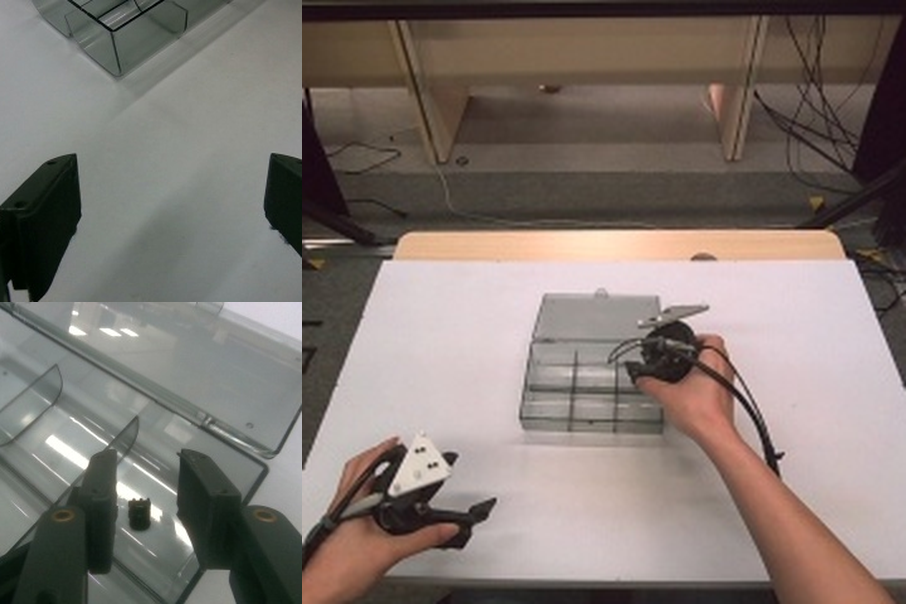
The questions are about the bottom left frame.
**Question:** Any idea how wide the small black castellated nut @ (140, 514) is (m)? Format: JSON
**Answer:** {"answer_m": 0.011}

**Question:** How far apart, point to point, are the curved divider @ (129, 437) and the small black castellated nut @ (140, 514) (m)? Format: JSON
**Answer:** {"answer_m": 0.039}

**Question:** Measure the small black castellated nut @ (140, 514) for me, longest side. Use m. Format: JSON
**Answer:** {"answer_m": 0.016}

